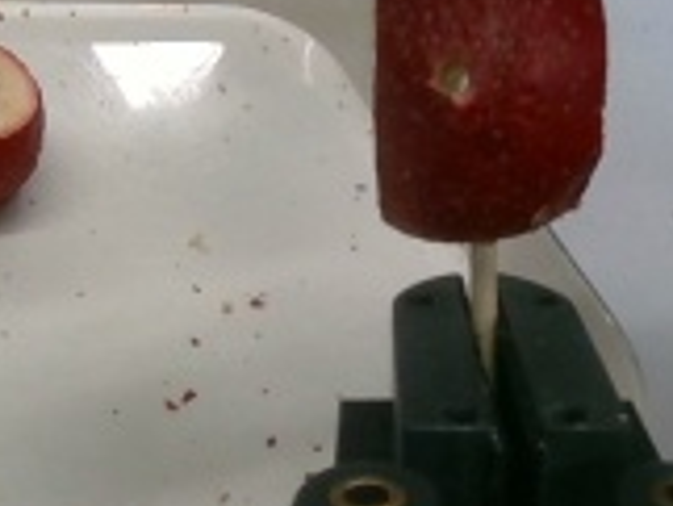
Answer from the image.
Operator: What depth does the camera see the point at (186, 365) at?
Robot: Estimated at 0.151 metres.
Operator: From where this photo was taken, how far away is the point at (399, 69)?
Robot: Roughly 0.079 metres from the viewpoint.
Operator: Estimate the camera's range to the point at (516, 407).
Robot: Around 0.080 metres.
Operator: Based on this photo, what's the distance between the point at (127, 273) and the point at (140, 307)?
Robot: Approximately 0.007 metres.
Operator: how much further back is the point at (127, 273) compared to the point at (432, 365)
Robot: Depth difference is 0.075 metres.
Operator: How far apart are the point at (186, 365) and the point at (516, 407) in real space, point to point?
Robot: It's about 0.082 metres.
